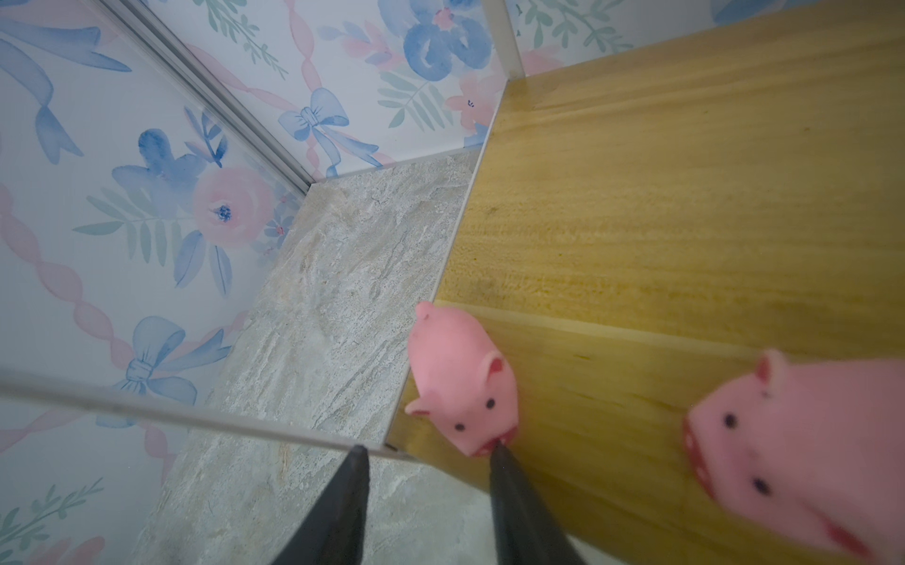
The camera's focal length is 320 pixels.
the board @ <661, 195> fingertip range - 120 millimetres
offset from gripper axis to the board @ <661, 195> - 87 millimetres to the right, 62 millimetres up
